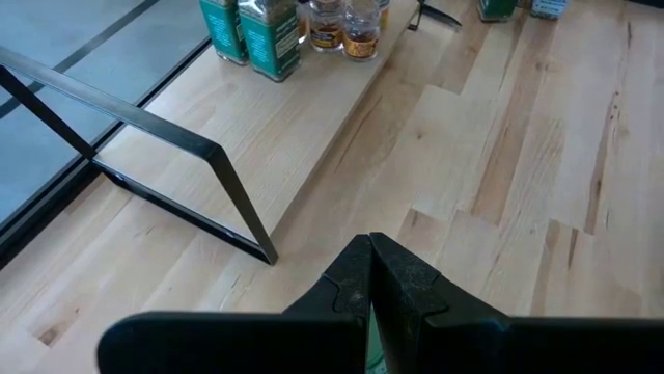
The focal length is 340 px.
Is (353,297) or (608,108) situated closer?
(353,297)

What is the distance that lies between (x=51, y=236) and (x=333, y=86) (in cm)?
32.3

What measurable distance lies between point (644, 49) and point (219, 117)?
1.935ft

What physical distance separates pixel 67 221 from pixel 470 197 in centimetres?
41.3

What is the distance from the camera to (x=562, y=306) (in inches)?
11.68

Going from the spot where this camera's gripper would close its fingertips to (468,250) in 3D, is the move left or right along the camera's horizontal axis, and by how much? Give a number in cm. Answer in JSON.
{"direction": "right", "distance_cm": 11.9}

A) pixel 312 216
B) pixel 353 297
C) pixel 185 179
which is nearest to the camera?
pixel 353 297

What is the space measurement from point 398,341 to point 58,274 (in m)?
0.362

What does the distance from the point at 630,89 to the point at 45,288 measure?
69.9 cm

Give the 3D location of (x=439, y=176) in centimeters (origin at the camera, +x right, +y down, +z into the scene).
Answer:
(11.5, -1.5, 36.5)

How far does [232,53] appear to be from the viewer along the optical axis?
0.370m

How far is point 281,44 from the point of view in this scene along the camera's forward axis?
34.0 centimetres

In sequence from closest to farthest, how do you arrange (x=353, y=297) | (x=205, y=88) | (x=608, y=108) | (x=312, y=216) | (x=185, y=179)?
1. (x=353, y=297)
2. (x=185, y=179)
3. (x=312, y=216)
4. (x=205, y=88)
5. (x=608, y=108)

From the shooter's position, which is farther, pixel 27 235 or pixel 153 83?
pixel 153 83

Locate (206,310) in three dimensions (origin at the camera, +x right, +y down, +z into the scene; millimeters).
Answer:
(-112, 105, 294)

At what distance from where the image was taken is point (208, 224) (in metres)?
0.323

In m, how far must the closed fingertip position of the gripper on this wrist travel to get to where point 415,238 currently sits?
0.232

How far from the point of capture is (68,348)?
0.911 ft

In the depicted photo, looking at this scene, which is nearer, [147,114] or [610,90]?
[147,114]

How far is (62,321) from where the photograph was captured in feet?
0.947

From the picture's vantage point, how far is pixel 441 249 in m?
0.323

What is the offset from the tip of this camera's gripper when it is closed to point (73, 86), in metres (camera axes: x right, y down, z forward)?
(-0.163, -0.080, 0.086)

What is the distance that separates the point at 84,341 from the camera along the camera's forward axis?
0.920ft

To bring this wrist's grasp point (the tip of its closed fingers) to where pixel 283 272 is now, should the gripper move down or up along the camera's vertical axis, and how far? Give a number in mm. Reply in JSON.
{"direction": "down", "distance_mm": 57}

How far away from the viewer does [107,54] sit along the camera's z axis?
167.3 centimetres

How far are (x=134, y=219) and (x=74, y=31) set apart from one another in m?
2.043

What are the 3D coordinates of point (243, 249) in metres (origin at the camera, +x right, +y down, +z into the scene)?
(-0.087, 0.057, 0.321)
